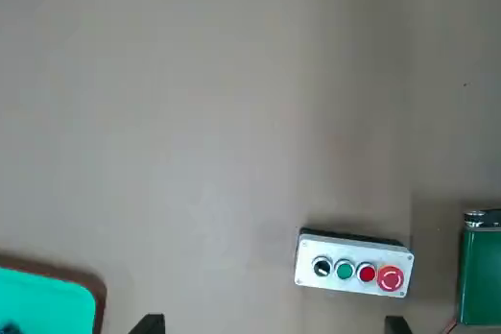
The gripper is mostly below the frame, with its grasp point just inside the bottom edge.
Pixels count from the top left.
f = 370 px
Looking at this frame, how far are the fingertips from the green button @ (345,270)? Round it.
39 cm
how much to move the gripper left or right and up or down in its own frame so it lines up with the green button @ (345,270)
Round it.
right 7 cm, down 10 cm
